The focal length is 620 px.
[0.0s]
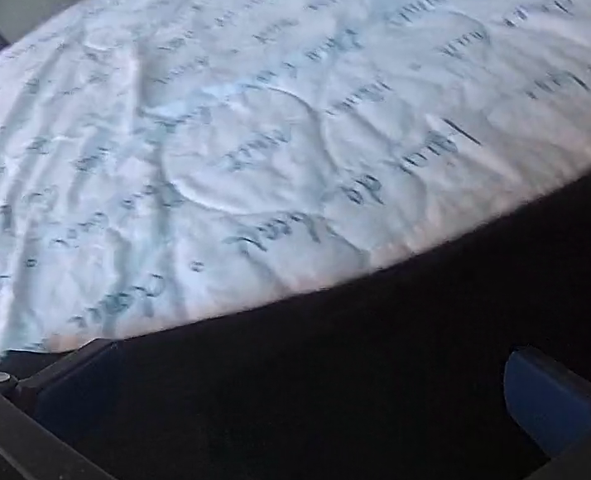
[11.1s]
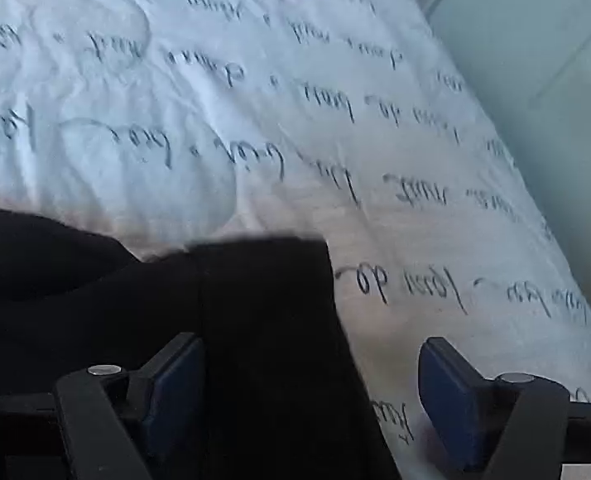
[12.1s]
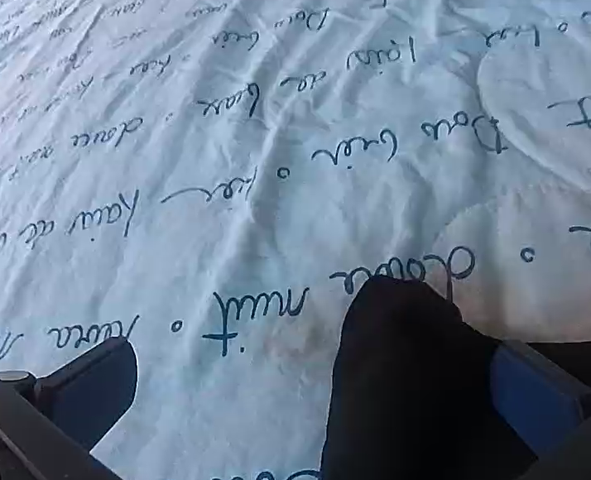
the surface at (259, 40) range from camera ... 33.6 cm
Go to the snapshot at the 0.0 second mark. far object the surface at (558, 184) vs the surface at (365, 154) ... the surface at (365, 154)
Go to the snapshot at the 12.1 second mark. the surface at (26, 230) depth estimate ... 28.6 cm
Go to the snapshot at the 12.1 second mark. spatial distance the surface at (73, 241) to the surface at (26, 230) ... 3.9 cm
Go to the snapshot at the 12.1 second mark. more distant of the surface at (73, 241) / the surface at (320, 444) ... the surface at (73, 241)
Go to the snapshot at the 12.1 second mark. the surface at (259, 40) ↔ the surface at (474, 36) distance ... 12.6 cm
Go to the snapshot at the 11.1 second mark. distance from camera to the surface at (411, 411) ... 23.6 cm
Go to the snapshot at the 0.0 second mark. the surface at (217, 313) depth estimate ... 23.7 cm
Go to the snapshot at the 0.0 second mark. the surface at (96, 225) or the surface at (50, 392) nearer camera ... the surface at (50, 392)
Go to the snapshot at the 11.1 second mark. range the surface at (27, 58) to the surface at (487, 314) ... 25.3 cm
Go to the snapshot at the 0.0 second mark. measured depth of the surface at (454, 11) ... 34.0 cm
